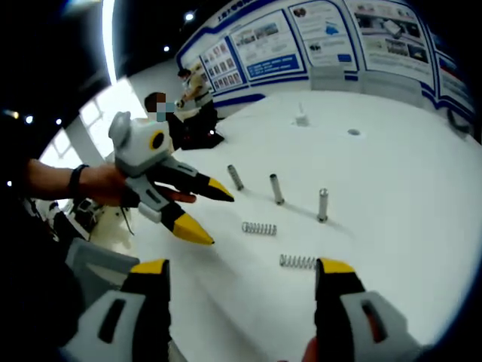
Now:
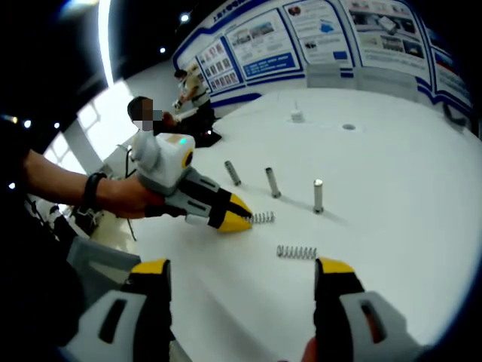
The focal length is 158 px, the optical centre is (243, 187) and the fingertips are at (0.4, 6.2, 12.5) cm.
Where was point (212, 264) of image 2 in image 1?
[212, 267]
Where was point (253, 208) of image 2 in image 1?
[255, 214]
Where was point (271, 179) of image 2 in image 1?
[275, 186]
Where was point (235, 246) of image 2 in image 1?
[237, 253]
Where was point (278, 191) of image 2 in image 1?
[282, 198]
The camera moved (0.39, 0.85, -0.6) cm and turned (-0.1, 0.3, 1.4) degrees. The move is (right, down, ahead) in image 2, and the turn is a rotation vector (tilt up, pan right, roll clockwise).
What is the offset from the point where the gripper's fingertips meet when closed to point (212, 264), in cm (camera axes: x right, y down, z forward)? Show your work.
Match in image 1: (212, 267)
Lens distortion: small
With the camera's turn undone = (212, 267) rotated by (0.1, -0.3, -1.4) degrees = (213, 267)
Disparity in y = 267 - 264 = 3 px, too small to triangulate
Depth ≈ 21.4 cm
Right of the camera ≈ -4.7 cm
Down from the camera ≈ 11.6 cm
From the fingertips = (right, down, depth) - fingertips = (-4.7, 11.6, 21.4) - (0.4, 6.2, 12.5) = (-5.1, 5.4, 8.9) cm
If I closed now, would that point be between the fingertips? no
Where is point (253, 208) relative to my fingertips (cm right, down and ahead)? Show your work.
Match in image 1: (255, 214)
Lens distortion: small
With the camera's turn undone = (255, 214) rotated by (0.1, -0.3, -1.4) degrees = (255, 213)
Disparity in y = 213 - 208 = 5 px, too small to triangulate
Depth ≈ 26.9 cm
Right of the camera = (x - centre x) · depth / focal length = (253 - 243) · 26.9 / 158 = 1.7 cm
Down from the camera = (y - centre y) · depth / focal length = (208 - 187) · 26.9 / 158 = 3.6 cm
From the fingertips = (right, down, depth) - fingertips = (1.7, 3.6, 26.9) - (0.4, 6.2, 12.5) = (1.3, -2.6, 14.4) cm
If I closed now, would that point be between the fingertips? no
